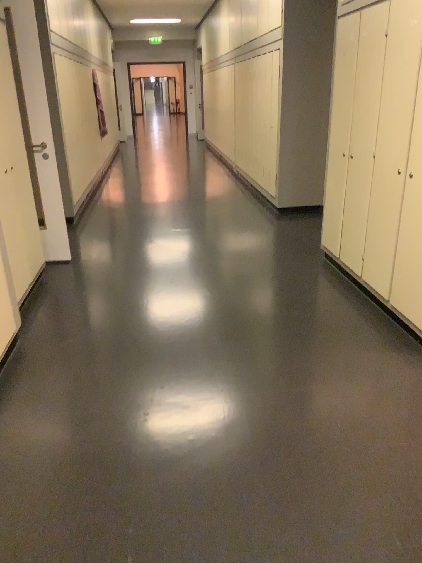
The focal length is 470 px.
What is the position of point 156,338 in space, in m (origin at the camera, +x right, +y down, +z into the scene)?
(-0.33, 0.38, 2.82)

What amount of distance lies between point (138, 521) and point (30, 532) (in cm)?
36

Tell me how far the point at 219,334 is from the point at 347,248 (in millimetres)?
1269

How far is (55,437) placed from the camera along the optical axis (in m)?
2.02

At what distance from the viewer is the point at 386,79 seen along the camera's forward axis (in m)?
2.70

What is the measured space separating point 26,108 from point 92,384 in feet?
7.42

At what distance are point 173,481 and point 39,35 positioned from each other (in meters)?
3.34

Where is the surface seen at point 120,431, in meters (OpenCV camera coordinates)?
(-0.39, 0.68, 2.05)

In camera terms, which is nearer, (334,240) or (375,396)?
(375,396)

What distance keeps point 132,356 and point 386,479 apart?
145 centimetres

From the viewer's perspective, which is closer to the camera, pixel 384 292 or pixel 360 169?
pixel 384 292

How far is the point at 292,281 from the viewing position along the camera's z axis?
3.58 meters

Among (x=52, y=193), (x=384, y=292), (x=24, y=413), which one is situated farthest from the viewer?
(x=52, y=193)

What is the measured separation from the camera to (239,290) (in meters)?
3.46

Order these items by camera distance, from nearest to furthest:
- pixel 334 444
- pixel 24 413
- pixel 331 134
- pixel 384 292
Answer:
pixel 334 444, pixel 24 413, pixel 384 292, pixel 331 134

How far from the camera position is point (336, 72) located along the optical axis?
334 centimetres

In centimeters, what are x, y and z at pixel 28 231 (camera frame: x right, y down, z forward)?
(-129, -31, 331)

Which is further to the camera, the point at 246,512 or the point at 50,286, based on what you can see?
the point at 50,286

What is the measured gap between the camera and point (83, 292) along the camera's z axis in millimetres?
3484

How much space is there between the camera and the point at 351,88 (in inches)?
125

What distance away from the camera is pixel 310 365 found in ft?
8.18

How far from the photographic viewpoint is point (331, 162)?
3508 mm

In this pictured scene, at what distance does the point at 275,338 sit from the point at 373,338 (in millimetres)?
579
